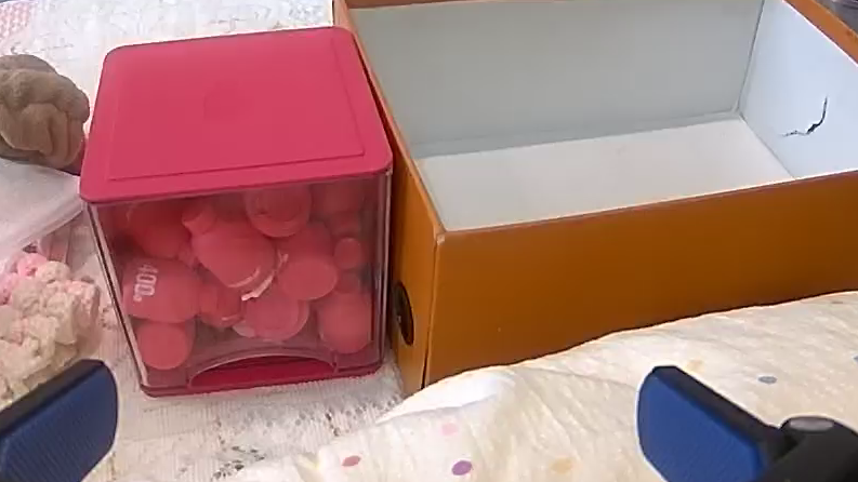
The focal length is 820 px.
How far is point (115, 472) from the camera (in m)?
0.313
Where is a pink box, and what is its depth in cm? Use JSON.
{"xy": [239, 159], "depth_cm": 29.8}
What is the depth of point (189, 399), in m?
0.348
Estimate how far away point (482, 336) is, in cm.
29.8
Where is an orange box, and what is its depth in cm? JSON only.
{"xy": [618, 149], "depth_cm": 50.4}
